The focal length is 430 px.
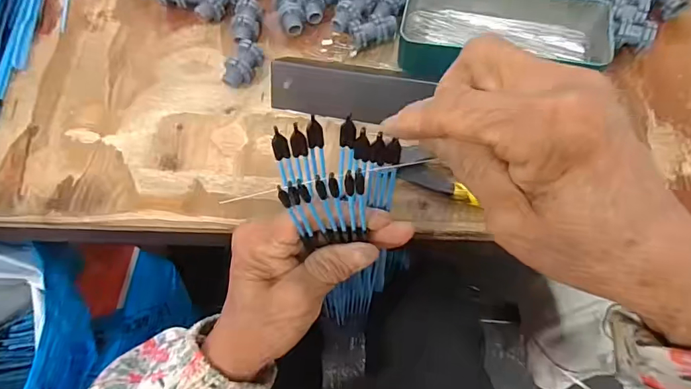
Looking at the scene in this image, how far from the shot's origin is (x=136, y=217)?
0.319 metres

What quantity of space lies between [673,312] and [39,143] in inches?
16.51

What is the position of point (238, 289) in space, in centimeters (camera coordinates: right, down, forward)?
(-6.0, 5.3, 24.1)

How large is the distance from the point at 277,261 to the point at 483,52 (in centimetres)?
14.7

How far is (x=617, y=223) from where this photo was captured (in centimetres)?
14.2

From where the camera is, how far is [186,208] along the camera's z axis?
0.318 m

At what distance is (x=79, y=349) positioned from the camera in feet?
1.598

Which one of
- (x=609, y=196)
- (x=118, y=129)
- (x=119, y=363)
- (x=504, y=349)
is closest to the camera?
(x=609, y=196)

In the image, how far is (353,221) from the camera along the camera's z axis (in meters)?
0.234

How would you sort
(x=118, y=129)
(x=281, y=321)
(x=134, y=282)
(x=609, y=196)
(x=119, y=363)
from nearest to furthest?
(x=609, y=196) → (x=281, y=321) → (x=119, y=363) → (x=118, y=129) → (x=134, y=282)

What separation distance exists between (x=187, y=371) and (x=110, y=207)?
145mm

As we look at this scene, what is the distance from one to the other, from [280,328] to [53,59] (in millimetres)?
330

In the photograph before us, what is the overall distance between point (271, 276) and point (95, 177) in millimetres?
187

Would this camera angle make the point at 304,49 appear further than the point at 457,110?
Yes

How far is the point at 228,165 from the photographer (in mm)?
332

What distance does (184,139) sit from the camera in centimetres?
34.4

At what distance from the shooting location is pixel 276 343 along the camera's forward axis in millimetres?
240

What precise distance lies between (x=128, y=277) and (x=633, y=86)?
665 millimetres

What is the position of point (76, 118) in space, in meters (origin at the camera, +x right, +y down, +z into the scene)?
(-0.221, -0.062, 0.353)

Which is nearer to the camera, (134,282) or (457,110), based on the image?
(457,110)

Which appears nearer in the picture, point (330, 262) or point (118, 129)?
point (330, 262)

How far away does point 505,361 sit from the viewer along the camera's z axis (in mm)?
975

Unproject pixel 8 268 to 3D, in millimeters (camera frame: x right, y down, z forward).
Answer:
(-364, 81, 465)
